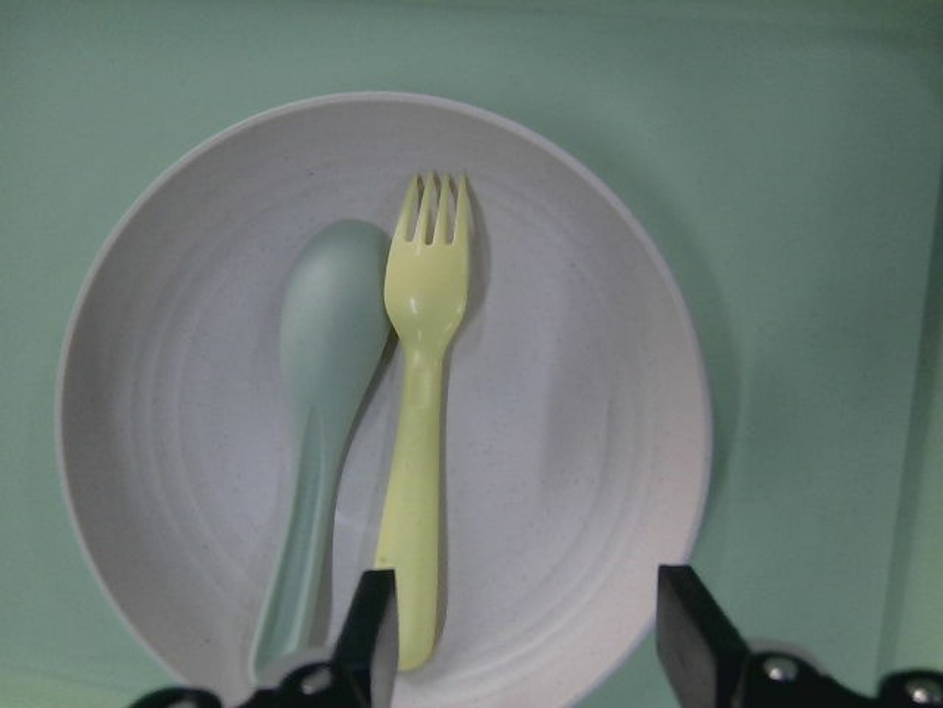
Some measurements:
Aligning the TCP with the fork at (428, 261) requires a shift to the left.
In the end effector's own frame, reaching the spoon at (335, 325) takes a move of 5.6 cm to the left, 6.2 cm up and 5.7 cm forward.
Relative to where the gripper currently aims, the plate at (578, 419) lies 2.0 cm to the right and 3.2 cm up.
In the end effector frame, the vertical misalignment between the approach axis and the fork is 8.1 cm up.
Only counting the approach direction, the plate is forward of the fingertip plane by 6.0 cm.
